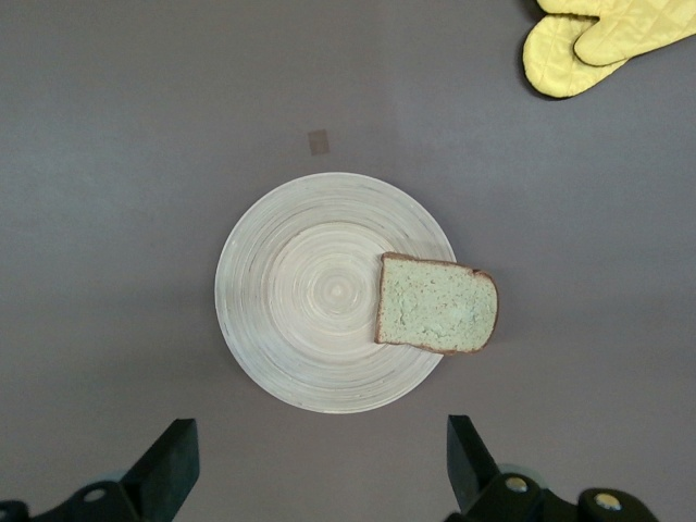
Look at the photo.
Input: Does the bread seen at 438,305 come in narrower than 8.5 cm? (yes/no)
Output: No
Input: With the plate seen at 300,265 as reference, answer right or left: where is the bread seen at 438,305 in the image?
Output: Right
